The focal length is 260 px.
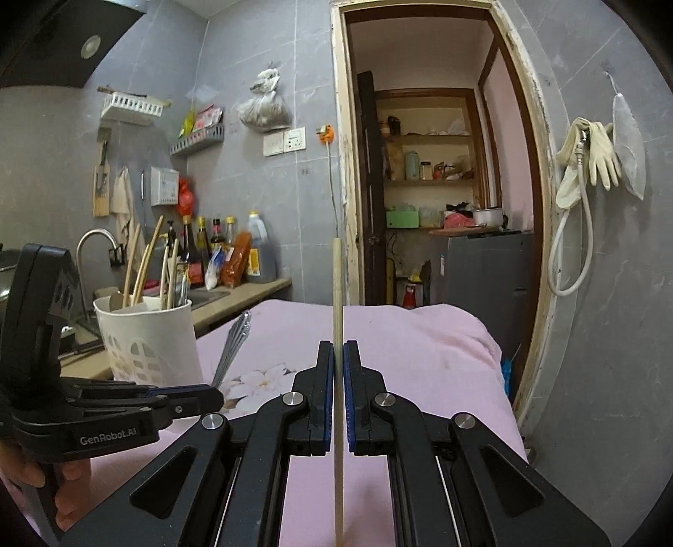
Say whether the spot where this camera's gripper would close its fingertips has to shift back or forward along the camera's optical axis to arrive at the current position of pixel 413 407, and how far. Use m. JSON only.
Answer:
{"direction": "back", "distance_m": 0.055}

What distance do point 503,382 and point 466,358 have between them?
6.4 cm

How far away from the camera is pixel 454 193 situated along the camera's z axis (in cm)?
186.8

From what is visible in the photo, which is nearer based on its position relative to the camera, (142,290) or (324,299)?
(142,290)

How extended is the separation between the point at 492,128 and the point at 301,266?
5.721ft

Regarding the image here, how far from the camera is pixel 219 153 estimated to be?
93.0 centimetres

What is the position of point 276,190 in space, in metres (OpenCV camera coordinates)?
(-0.210, -0.329, 0.887)

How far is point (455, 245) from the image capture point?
106.4 cm

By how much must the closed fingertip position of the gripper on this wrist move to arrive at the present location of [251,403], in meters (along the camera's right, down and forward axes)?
(-0.094, 0.101, 0.127)

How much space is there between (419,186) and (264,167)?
4.857 feet

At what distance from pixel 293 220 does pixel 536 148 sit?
3.083 feet

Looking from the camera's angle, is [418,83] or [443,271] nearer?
[443,271]

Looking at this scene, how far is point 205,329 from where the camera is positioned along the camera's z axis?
534 mm

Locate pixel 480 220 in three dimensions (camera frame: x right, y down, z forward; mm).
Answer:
(847, -349, 1303)

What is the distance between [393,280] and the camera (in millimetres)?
1896

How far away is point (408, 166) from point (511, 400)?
5.892ft

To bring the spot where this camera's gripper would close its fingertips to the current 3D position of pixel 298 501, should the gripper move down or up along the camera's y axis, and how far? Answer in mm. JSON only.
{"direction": "down", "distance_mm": 127}

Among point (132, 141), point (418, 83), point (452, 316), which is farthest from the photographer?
point (418, 83)

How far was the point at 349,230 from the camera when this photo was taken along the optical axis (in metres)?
0.85

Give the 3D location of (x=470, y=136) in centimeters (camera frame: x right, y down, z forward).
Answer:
(110.5, -117.1, 164.3)

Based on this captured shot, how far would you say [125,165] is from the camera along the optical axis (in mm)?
681

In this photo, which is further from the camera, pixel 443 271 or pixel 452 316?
pixel 443 271

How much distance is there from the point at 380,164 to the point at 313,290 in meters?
1.11

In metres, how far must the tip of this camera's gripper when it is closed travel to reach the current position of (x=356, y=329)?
0.32

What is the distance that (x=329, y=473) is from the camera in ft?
0.55

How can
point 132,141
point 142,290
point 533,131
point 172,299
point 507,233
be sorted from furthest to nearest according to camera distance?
point 507,233
point 132,141
point 533,131
point 142,290
point 172,299

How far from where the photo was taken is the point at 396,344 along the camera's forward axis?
1.237ft
